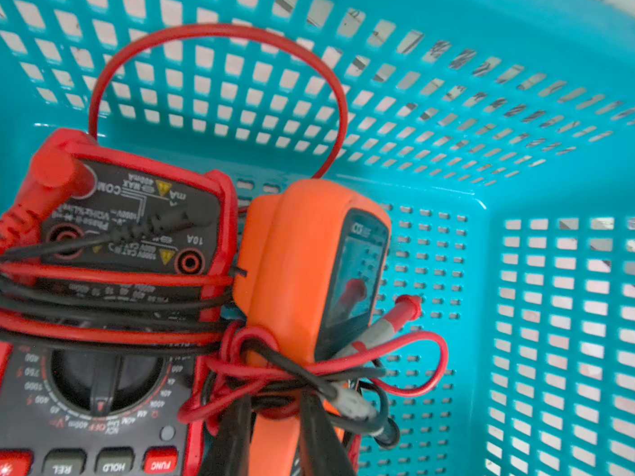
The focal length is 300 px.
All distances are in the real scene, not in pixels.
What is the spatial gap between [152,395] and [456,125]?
16.2 centimetres

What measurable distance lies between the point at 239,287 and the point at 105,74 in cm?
8.5

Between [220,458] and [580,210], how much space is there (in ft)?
0.711

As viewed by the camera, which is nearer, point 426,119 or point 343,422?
point 343,422

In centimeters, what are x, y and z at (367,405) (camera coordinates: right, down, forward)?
(1.6, 5.1, 10.1)

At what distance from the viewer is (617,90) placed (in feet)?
0.427

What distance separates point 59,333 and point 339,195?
93 mm

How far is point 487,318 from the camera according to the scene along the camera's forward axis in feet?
0.729

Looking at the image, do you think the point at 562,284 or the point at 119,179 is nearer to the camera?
the point at 119,179

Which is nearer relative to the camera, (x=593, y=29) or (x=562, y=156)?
(x=593, y=29)

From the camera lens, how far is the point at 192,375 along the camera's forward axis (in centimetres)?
10.4

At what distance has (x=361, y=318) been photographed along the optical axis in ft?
0.393

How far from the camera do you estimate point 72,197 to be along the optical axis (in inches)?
3.30

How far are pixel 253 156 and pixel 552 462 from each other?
231mm

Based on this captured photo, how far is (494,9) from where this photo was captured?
0.094 meters

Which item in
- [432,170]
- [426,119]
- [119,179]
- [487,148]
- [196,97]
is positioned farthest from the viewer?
[432,170]

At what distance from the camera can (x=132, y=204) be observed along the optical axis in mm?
91

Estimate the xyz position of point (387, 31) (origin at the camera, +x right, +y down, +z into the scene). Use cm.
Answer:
(2.1, -5.9, 9.8)

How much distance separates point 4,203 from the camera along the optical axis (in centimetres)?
11.9

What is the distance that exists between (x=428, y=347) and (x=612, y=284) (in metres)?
0.096

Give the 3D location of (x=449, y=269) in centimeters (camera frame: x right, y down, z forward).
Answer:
(8.6, 2.0, 21.8)

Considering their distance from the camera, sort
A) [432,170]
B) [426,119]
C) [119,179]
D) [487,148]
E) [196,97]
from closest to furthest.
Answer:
[119,179]
[196,97]
[426,119]
[487,148]
[432,170]

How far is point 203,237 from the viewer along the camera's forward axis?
0.332 feet
